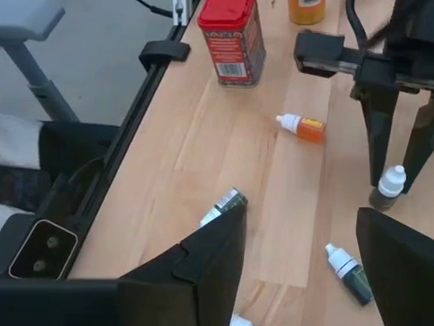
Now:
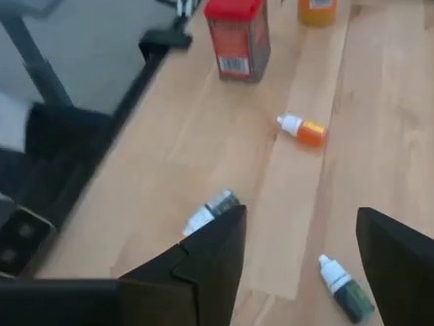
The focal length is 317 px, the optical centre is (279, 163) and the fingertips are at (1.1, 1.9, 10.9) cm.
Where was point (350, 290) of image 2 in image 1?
[356, 275]
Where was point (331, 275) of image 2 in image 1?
[338, 262]
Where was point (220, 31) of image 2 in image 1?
[215, 40]
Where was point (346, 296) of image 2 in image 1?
[354, 280]
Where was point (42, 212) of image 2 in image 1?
[66, 224]
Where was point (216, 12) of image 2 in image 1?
[210, 22]
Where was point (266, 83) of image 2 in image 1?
[263, 84]
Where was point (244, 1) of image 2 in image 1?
[236, 8]
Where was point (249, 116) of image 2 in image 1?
[250, 117]
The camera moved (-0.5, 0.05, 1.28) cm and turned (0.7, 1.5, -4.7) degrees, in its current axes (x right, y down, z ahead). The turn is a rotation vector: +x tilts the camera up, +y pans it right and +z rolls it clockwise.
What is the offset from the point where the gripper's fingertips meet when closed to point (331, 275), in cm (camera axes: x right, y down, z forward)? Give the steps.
Match in image 1: (338, 262)
Lens distortion: small
Without the rotation = (338, 262) rotated by (-0.7, -1.5, 4.7) degrees = (321, 270)
Shift in x = 321 - 331 = -10 px
Pixels from centre = 321 - 279 = 42 px
Depth = (focal length * move right - pixels from centre * move ahead) / shift = (317 * (-0.5) - 42 * 1.28) / (-10) = (-158.5 - 53.76) / (-10) = -212.26 / (-10) = 21.2 cm
Right of the camera = (x - centre x) * depth / focal length = (331 - 279) * 21.2 / 317 = 3.5 cm
Down from the camera = (y - centre y) * depth / focal length = (275 - 163) * 21.2 / 317 = 7.5 cm
From the fingertips = (right, down, depth) - fingertips = (3.5, 7.5, 21.2) - (1.1, 1.9, 10.9) = (2.4, 5.6, 10.3) cm
Between the fingers? no
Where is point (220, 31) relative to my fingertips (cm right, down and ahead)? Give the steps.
Match in image 1: (215, 40)
Lens distortion: small
Without the rotation = (215, 40) rotated by (-0.7, -1.5, 4.7) degrees = (217, 39)
Shift in y = 39 - 31 = 8 px, too small to triangulate
Depth ~ 28.5 cm
Right of the camera = (x - centre x) * depth / focal length = (220 - 279) * 28.5 / 317 = -5.3 cm
Down from the camera = (y - centre y) * depth / focal length = (31 - 163) * 28.5 / 317 = -11.9 cm
From the fingertips = (right, down, depth) - fingertips = (-5.3, -11.9, 28.5) - (1.1, 1.9, 10.9) = (-6.4, -13.8, 17.6) cm
Between the fingers? no
